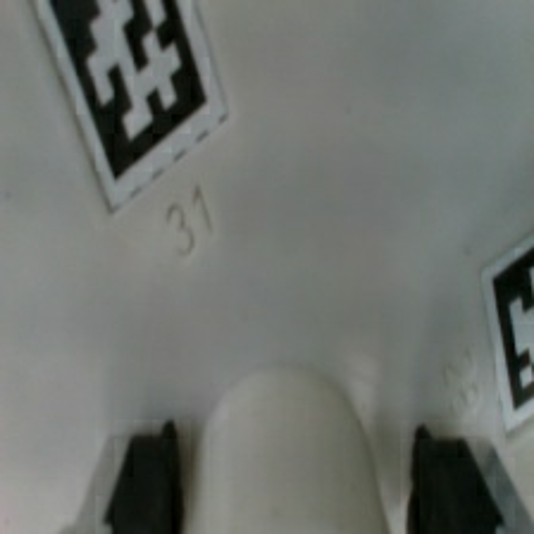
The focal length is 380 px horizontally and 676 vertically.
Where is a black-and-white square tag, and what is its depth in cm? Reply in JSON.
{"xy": [141, 79], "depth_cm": 7.0}
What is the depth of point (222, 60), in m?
0.070
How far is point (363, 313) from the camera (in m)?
0.080
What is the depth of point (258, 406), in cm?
6.8
